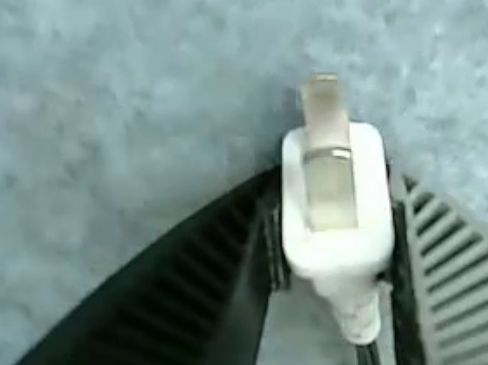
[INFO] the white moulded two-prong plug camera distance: 10.5 centimeters
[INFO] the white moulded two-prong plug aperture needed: 1.5 centimeters
